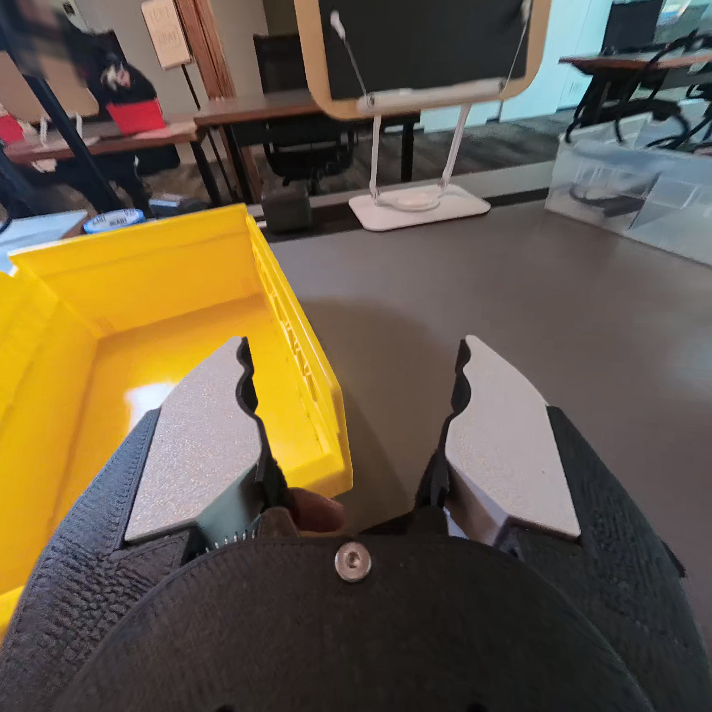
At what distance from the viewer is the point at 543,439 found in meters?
0.075

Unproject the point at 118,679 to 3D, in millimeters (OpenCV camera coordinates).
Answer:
(-31, 42, 38)

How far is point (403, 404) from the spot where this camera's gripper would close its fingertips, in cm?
12.6

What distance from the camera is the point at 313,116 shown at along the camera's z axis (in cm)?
157.2

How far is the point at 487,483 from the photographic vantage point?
0.214ft

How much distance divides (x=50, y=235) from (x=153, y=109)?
1367 millimetres

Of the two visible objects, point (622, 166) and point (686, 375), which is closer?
point (686, 375)

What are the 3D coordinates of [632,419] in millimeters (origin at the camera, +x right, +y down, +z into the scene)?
(210, 49, 227)

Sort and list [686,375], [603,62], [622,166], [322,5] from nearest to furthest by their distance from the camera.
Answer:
[686,375]
[322,5]
[622,166]
[603,62]

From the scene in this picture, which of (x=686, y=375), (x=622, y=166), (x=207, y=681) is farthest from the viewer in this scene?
(x=622, y=166)

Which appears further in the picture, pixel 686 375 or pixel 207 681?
pixel 686 375

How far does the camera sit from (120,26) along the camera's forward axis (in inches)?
171.65

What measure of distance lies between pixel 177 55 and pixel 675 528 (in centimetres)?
311.3

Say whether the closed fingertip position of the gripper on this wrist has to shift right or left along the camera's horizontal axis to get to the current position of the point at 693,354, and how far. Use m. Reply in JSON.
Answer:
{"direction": "right", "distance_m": 0.302}

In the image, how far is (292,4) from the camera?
4694mm

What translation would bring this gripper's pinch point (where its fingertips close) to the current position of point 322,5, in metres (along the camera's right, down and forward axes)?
(-0.038, -0.403, 0.208)

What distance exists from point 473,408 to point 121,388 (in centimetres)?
32.5

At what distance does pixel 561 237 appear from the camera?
0.433 m

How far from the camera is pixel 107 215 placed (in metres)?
0.553

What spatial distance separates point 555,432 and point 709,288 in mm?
429

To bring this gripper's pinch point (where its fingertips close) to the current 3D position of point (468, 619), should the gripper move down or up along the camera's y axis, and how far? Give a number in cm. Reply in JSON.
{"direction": "down", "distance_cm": 4.8}

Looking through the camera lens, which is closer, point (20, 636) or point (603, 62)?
point (20, 636)

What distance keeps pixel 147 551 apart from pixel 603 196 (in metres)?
0.598

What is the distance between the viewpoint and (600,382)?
0.253m

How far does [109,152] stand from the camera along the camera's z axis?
1294 mm

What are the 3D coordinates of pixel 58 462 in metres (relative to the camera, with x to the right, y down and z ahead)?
(-0.225, 0.080, 0.226)

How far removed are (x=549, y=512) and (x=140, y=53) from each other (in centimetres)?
728.1
